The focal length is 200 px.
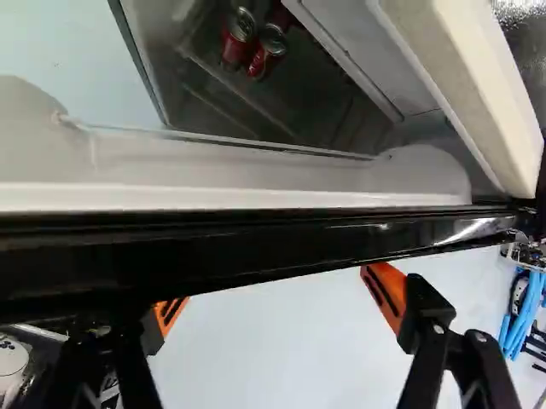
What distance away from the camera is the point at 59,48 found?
576 millimetres

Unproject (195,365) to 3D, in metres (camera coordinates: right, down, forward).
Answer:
(-0.380, 0.681, 0.893)

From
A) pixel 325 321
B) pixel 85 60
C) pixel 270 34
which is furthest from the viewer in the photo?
pixel 325 321

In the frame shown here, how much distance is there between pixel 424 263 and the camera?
151.5cm

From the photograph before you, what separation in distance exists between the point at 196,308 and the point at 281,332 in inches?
18.45

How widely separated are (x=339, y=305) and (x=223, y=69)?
1.26m

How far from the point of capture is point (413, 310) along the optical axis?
0.371 ft

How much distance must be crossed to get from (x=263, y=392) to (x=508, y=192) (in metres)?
1.35

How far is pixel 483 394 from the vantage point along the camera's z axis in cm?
7.8

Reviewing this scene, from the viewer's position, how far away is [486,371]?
8.4 centimetres

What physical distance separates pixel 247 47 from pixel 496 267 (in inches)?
119.20

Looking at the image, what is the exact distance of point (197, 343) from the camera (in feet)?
2.90

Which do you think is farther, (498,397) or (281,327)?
(281,327)

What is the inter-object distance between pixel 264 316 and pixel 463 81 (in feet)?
3.57

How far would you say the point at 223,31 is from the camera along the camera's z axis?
0.33m

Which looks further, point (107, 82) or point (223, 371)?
point (223, 371)

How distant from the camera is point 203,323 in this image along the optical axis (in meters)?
0.88

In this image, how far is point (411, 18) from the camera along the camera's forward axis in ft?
0.35

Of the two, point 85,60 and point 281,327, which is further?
point 281,327

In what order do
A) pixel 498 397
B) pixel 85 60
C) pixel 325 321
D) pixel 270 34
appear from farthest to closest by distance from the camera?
pixel 325 321 → pixel 85 60 → pixel 270 34 → pixel 498 397

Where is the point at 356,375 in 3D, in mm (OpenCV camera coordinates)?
(514, 1120, 1377)

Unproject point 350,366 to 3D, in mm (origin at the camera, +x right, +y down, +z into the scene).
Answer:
(458, 1029, 1338)

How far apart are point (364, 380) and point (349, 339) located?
1.407ft
